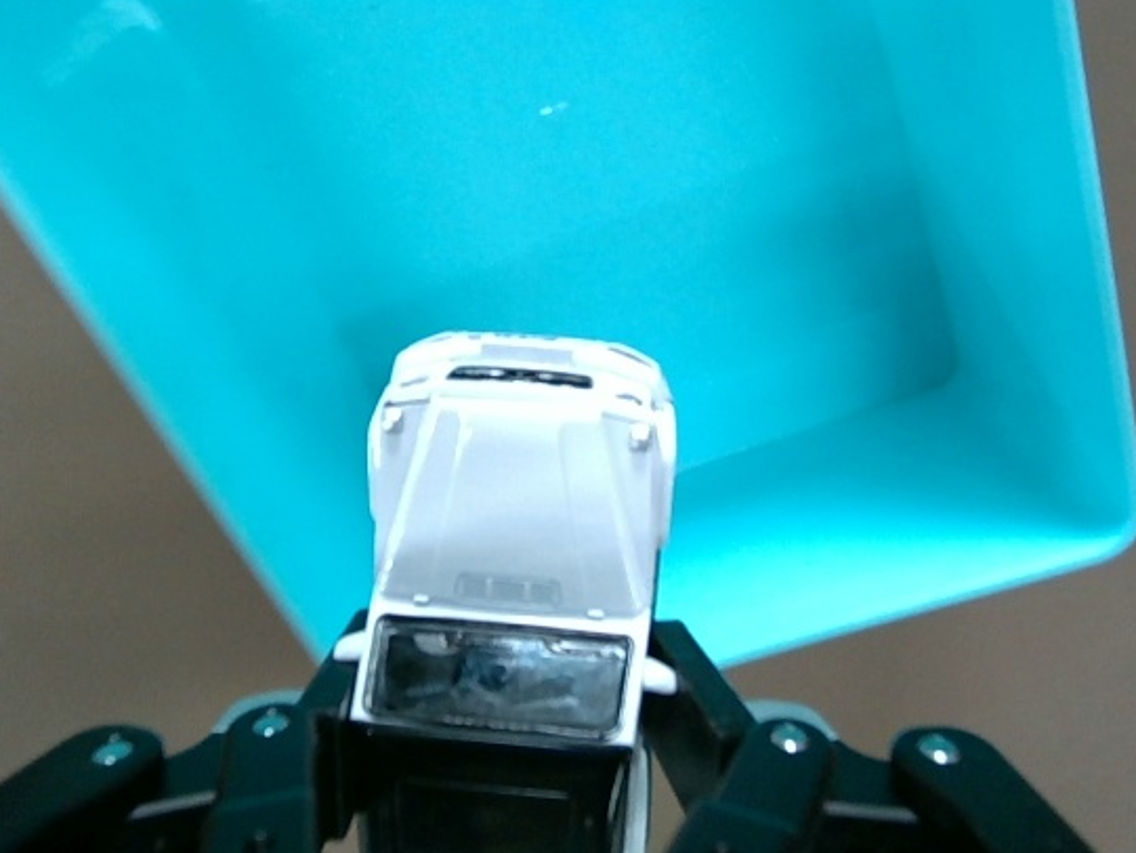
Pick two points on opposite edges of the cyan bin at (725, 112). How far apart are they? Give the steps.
Physical span ≈ 27.0 cm
Edge pixels: (40, 256), (1107, 256)
Span in pixels = 1107 - 40 = 1067 px
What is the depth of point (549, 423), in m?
0.13
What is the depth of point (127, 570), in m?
0.37
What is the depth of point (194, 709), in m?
0.40
